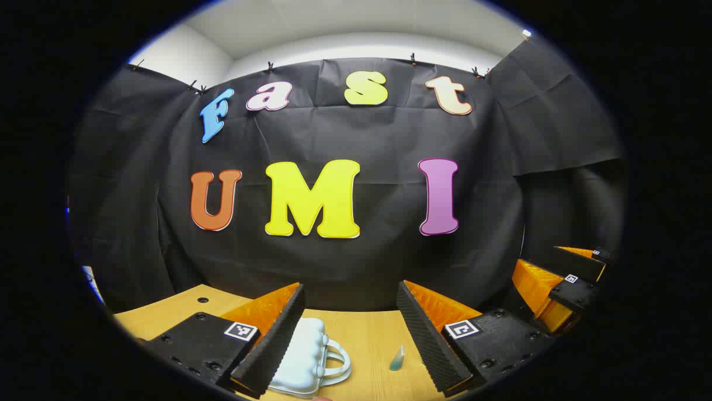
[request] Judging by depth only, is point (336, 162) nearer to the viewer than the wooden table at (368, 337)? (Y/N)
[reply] N
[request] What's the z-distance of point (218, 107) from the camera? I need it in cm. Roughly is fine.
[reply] 62 cm
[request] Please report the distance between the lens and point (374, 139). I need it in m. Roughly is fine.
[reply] 0.62 m
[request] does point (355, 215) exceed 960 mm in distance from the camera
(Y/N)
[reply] N
